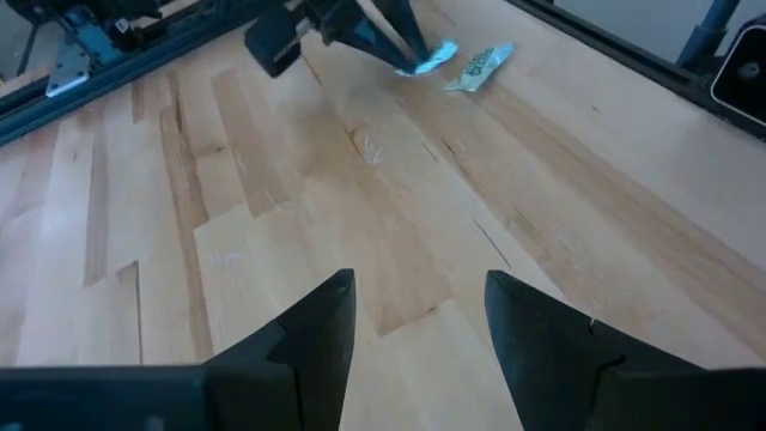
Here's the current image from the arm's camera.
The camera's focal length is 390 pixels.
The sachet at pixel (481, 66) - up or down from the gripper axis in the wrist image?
Go up to aim at the sachet at pixel (481, 66).
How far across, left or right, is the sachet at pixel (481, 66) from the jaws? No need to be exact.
59 mm right, roughly.
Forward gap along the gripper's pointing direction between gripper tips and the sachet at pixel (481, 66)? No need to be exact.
Roughly 210 mm ahead of the tips.
